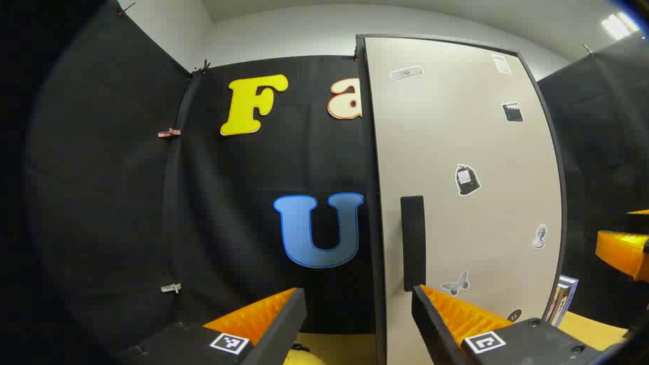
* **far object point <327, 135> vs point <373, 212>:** point <327, 135>
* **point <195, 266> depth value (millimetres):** 742
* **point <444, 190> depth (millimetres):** 296
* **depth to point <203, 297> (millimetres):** 720
